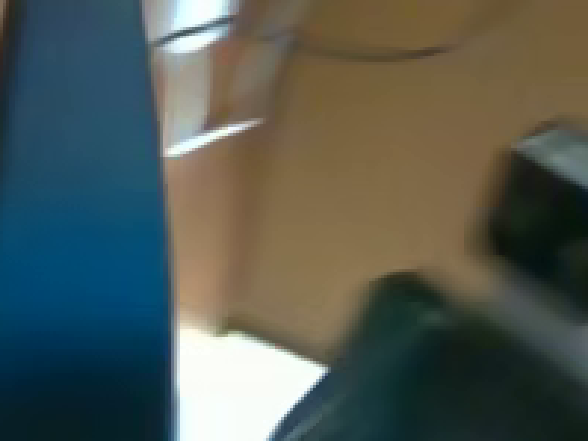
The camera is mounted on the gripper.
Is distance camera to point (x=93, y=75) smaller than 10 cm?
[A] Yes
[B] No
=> A
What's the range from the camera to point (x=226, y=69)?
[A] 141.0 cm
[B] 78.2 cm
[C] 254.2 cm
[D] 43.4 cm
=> B
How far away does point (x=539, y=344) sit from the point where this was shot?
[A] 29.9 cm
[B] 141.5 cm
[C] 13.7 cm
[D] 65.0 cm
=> A
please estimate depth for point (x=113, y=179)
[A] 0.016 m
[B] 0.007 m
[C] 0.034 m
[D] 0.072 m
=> D
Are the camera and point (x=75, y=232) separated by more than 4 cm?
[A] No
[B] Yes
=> B
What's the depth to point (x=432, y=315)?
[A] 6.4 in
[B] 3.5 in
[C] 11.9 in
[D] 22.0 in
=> C
